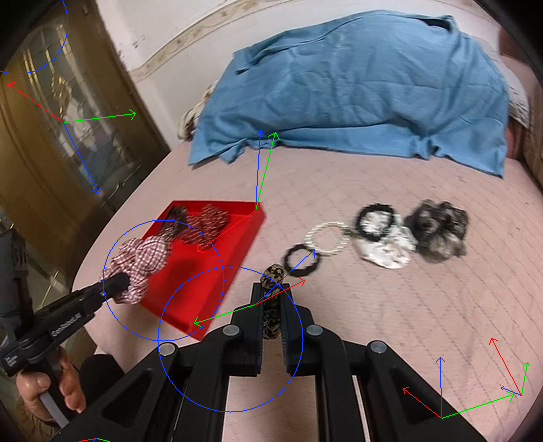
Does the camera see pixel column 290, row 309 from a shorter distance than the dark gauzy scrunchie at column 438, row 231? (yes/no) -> Yes
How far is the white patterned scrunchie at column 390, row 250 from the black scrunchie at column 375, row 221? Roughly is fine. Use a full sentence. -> From the white patterned scrunchie at column 390, row 250 to the black scrunchie at column 375, row 221 it is 5 cm.
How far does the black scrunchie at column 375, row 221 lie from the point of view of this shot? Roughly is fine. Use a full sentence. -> In camera coordinates, the black scrunchie at column 375, row 221 has a depth of 26 cm.
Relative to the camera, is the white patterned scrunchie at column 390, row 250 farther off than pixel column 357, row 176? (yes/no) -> No
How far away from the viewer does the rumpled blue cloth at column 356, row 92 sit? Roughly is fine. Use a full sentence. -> From the viewpoint of this photo, the rumpled blue cloth at column 356, row 92 is 37 cm away.
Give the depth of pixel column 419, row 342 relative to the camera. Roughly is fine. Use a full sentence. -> From the lens, pixel column 419, row 342 is about 16 cm away.
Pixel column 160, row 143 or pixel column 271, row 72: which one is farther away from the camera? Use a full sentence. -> Between pixel column 271, row 72 and pixel column 160, row 143, the one that lies farther from the camera is pixel column 160, row 143.
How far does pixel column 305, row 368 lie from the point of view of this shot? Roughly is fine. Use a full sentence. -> The camera sees pixel column 305, row 368 at a depth of 6 cm.
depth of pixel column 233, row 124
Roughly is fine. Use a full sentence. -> The estimated depth of pixel column 233, row 124 from the camera is 57 cm.
